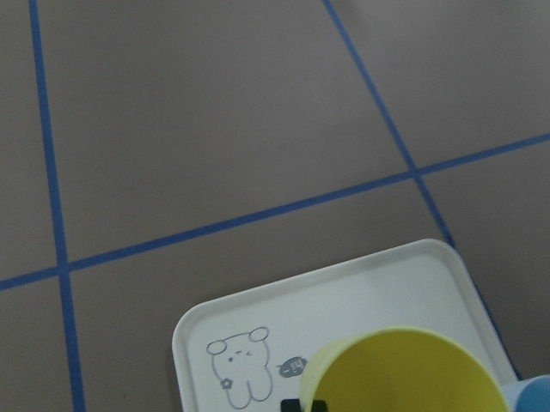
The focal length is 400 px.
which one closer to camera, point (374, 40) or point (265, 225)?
point (265, 225)

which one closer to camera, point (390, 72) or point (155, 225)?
point (155, 225)

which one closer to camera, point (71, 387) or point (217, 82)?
point (71, 387)

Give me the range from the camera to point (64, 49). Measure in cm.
51.2 cm

